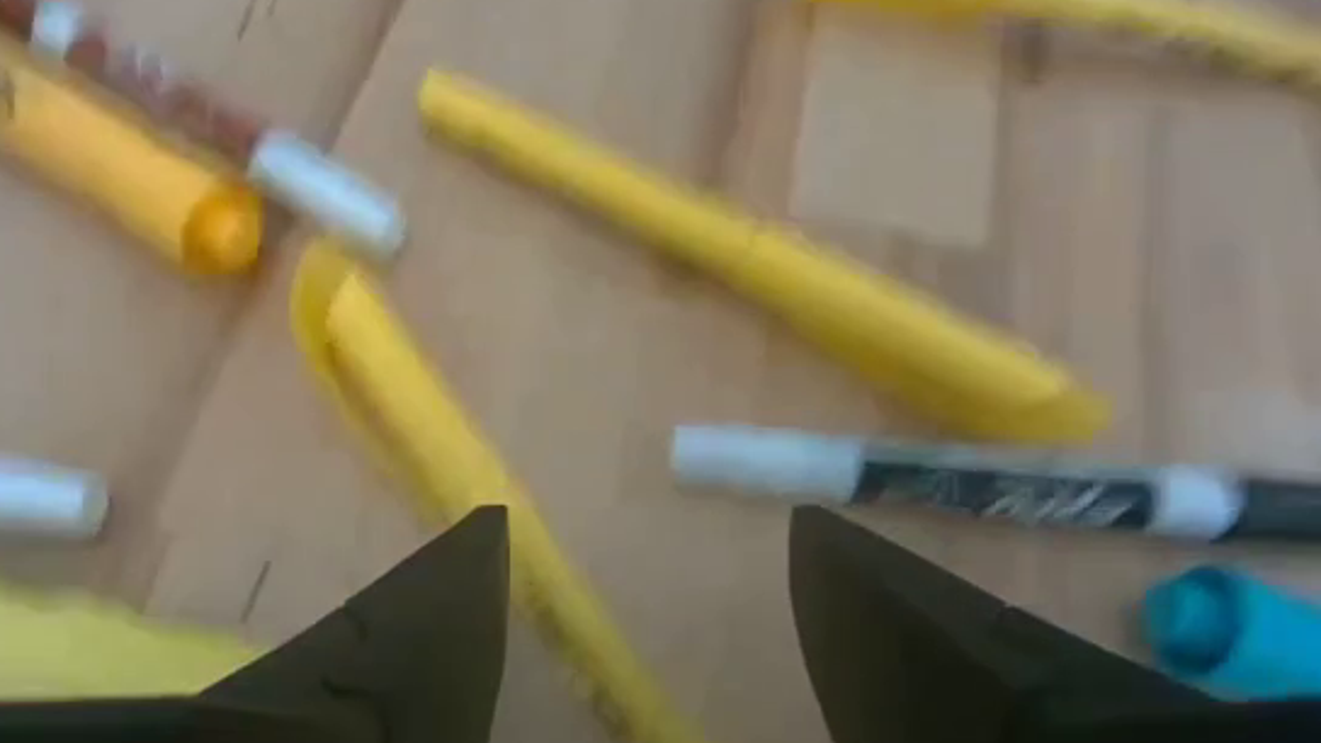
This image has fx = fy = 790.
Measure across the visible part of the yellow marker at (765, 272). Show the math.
Actual size: about 13.9 cm
Edge pixels: (420, 95), (1085, 436)
Size in the image = sqrt((1085 - 420)^2 + (436 - 95)^2) = 747 px
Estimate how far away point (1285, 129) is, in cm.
17.1
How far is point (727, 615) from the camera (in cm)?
12.4
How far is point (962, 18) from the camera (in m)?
0.181
